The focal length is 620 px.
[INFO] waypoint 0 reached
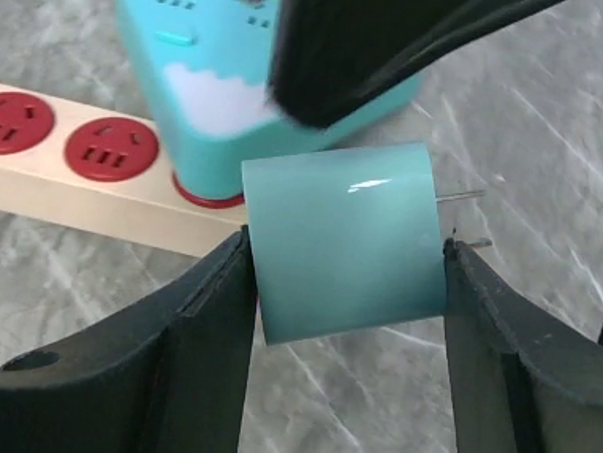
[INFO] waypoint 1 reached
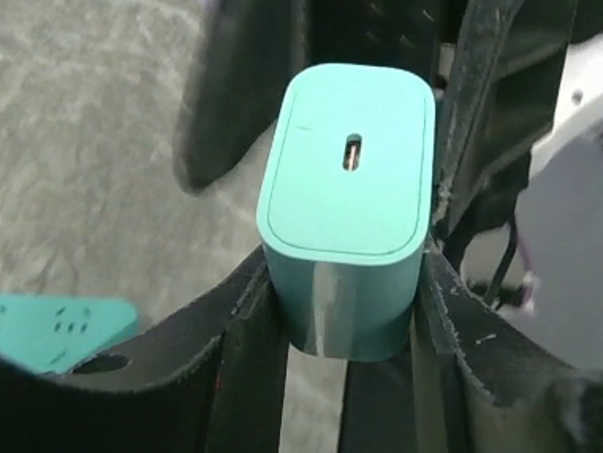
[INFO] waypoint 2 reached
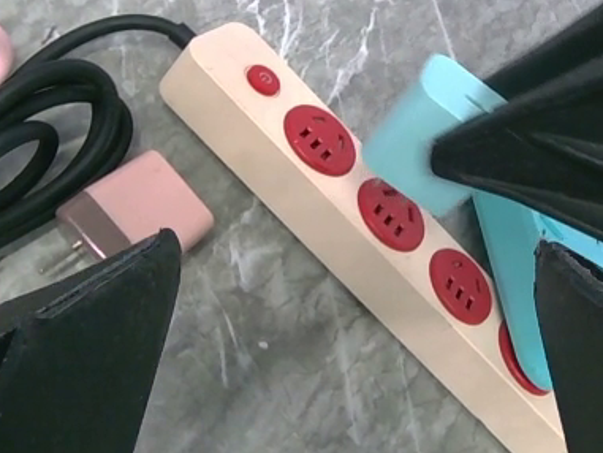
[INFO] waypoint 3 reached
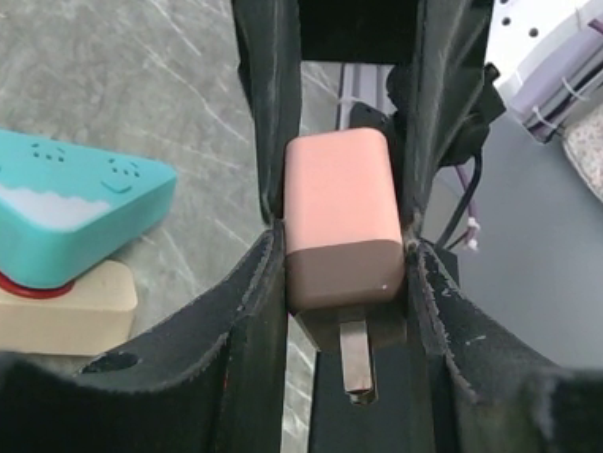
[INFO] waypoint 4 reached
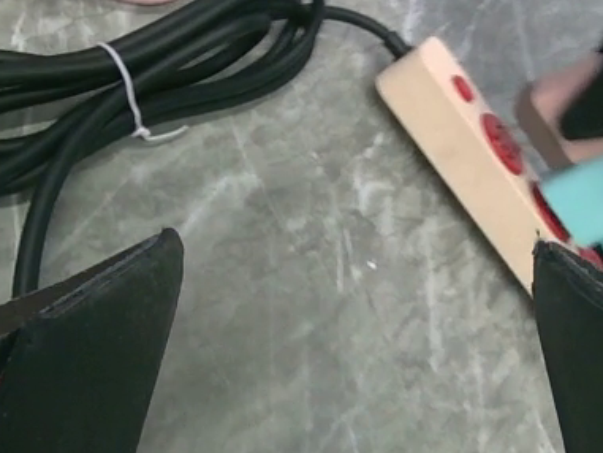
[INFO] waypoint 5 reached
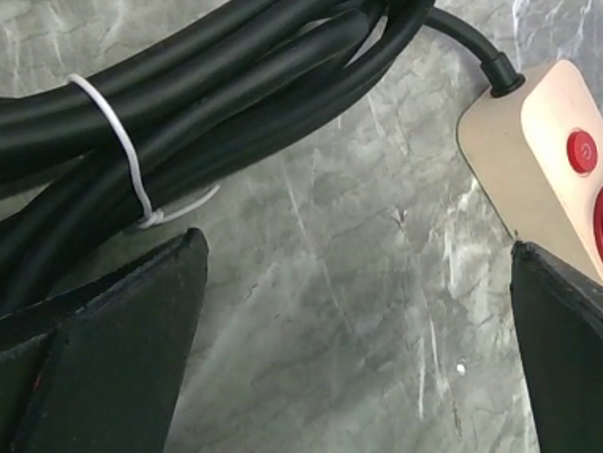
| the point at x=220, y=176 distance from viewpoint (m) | 0.15 |
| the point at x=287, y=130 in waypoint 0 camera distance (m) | 0.25 |
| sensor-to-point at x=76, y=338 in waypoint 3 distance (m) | 0.32 |
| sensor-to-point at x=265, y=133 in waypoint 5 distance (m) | 0.15 |
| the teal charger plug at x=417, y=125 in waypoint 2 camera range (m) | 0.20 |
